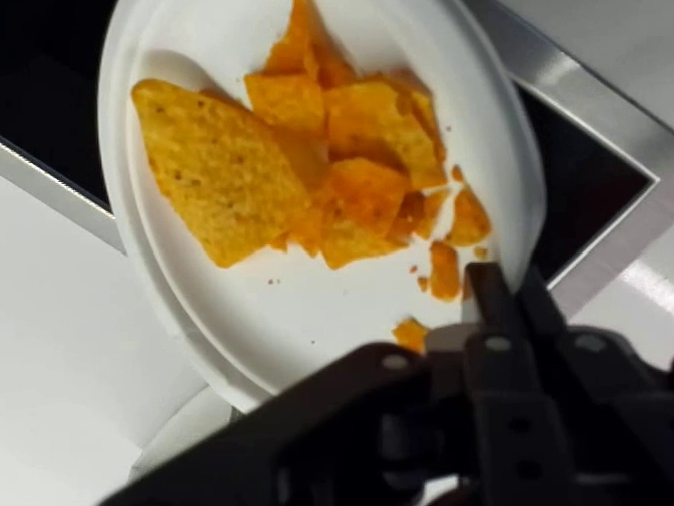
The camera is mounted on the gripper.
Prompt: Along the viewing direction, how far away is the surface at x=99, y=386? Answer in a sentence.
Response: The estimated depth of the surface at x=99, y=386 from the camera is 40.5 centimeters.

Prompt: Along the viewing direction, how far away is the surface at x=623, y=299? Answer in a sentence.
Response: The estimated depth of the surface at x=623, y=299 from the camera is 29.3 centimeters.

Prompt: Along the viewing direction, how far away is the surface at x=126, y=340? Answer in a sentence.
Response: The estimated depth of the surface at x=126, y=340 from the camera is 38.0 centimeters.

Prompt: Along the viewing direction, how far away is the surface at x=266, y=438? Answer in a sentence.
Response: The estimated depth of the surface at x=266, y=438 from the camera is 10.2 centimeters.

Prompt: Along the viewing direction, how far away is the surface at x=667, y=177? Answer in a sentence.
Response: The estimated depth of the surface at x=667, y=177 from the camera is 26.1 centimeters.

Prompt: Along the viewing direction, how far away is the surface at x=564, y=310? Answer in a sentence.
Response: The estimated depth of the surface at x=564, y=310 from the camera is 30.1 centimeters.

